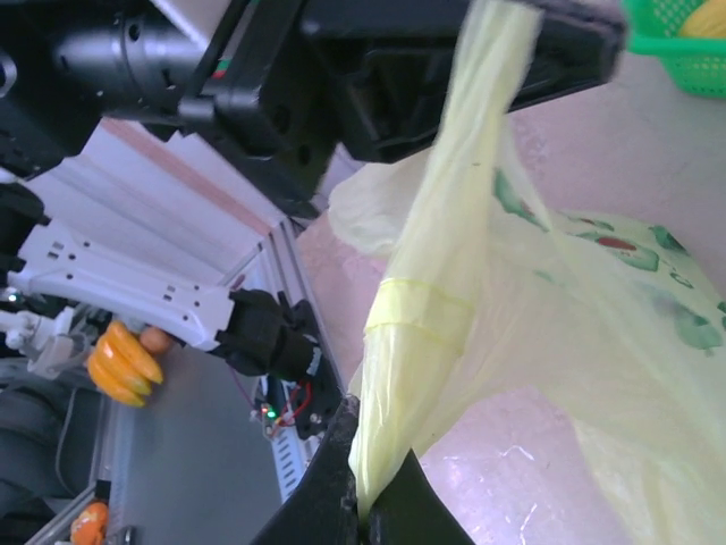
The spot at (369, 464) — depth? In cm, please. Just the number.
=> 6.7
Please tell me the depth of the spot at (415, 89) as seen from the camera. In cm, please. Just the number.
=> 14.7
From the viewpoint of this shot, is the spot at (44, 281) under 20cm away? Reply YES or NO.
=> NO
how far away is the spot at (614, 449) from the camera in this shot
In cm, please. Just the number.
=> 32.3
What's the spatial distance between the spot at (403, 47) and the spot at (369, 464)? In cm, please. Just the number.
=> 10.3
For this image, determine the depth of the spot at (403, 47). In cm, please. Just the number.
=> 11.8
